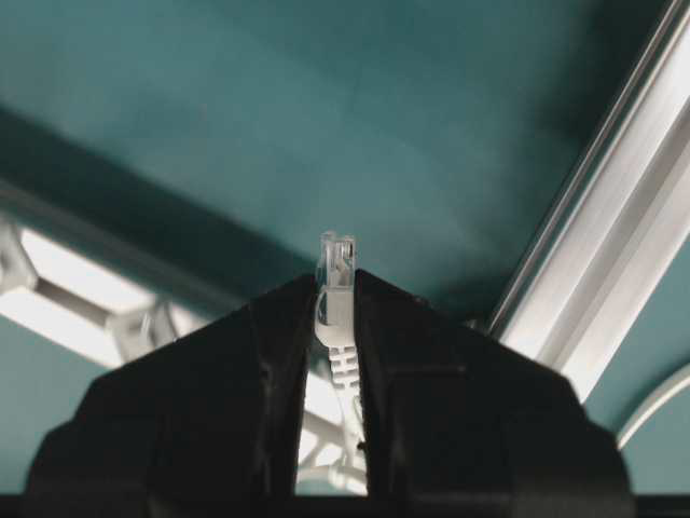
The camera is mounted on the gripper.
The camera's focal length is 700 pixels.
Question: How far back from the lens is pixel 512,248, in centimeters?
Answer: roughly 22.0 cm

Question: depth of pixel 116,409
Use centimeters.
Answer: roughly 8.0 cm

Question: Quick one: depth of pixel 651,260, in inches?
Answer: roughly 7.3 in

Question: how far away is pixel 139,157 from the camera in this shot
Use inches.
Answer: roughly 9.1 in

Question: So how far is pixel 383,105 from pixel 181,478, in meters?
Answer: roughly 0.164 m

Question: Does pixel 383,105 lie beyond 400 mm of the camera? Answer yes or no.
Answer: no

